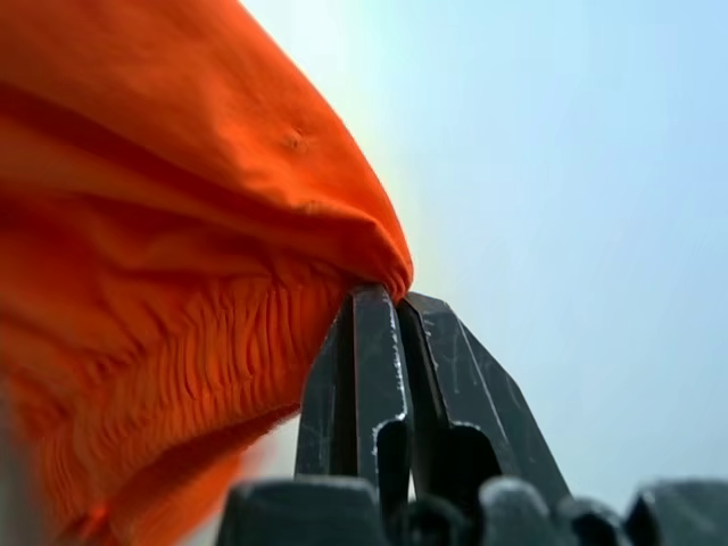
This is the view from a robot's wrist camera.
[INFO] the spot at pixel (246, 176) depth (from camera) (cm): 8
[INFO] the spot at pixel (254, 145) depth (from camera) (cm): 8
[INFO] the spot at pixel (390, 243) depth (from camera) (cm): 9
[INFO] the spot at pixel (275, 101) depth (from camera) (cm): 9
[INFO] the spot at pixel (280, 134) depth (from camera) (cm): 9
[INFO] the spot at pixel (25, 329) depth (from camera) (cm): 13
